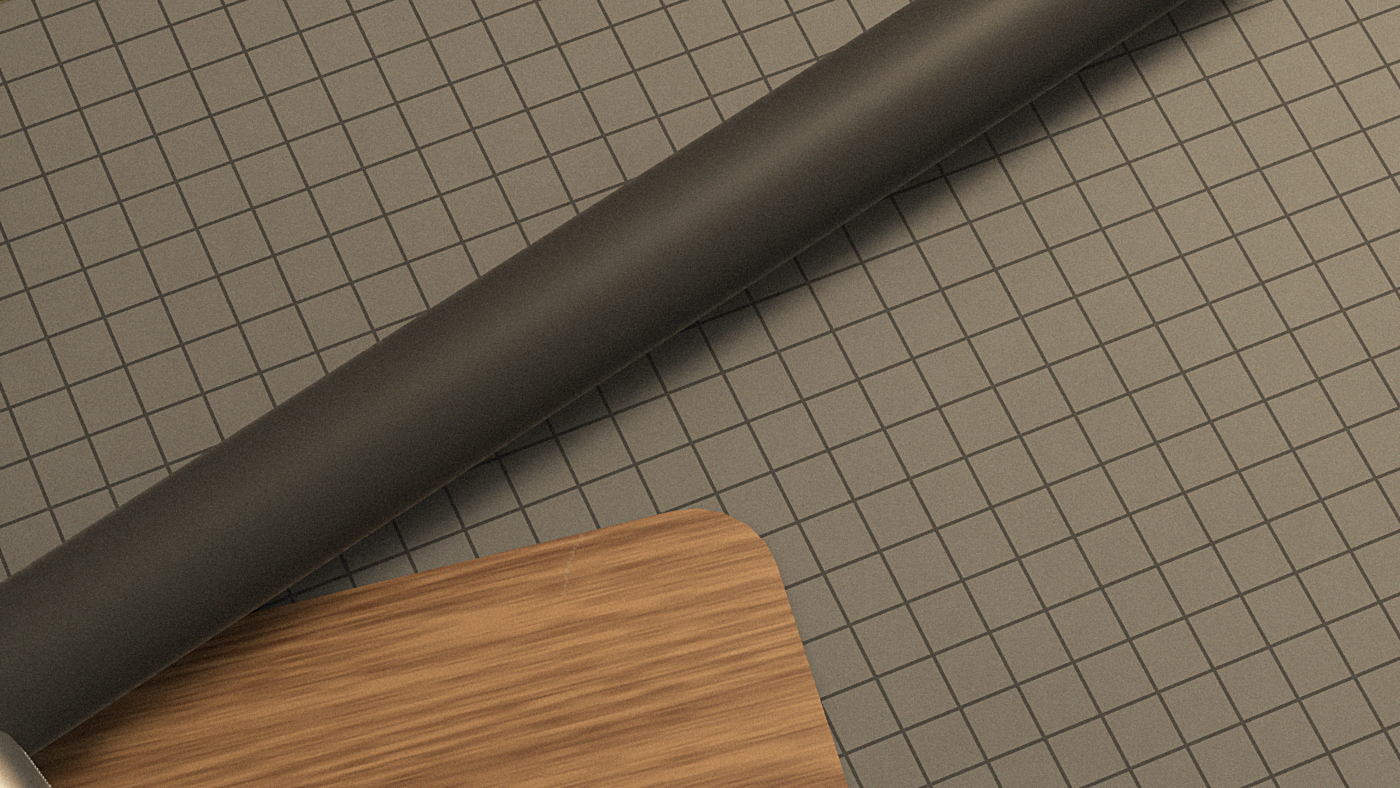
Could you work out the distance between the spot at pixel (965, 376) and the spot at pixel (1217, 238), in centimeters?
5.1 cm
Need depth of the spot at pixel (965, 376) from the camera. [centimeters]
66.2 cm
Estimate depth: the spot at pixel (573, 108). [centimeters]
68.5 cm
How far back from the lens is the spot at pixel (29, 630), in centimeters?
60.8 cm
